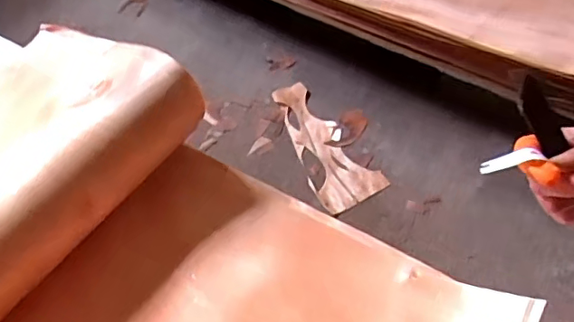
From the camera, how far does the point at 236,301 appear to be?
65.8 centimetres

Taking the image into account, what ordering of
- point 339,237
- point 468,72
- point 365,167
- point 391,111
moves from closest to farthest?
point 339,237 < point 468,72 < point 365,167 < point 391,111

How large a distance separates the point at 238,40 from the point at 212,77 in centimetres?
17.3

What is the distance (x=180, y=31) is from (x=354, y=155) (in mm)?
863

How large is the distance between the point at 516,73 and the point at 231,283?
3.388ft

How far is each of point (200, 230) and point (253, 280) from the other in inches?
5.36

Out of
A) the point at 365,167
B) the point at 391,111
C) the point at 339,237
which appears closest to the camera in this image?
the point at 339,237

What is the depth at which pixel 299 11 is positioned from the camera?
1.765 metres

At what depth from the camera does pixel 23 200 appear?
62.1cm

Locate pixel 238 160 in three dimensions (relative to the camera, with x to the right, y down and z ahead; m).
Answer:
(-0.157, -0.001, 1.774)

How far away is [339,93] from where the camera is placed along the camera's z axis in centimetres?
195.2

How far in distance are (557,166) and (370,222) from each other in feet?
4.113

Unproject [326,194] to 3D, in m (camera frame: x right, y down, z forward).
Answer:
(0.120, 0.103, 1.665)

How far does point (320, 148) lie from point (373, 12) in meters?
0.463

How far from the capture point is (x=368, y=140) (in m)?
1.747

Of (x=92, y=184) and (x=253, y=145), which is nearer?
(x=92, y=184)

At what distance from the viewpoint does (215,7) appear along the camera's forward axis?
8.133 ft

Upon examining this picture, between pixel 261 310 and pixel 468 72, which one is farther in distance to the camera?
pixel 468 72

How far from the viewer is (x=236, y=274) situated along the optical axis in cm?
68.7

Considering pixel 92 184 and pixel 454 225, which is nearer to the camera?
pixel 92 184

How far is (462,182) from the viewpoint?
5.172 feet

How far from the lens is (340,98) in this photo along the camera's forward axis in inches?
77.17

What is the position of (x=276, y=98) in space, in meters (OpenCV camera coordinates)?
(-0.037, -0.222, 1.936)
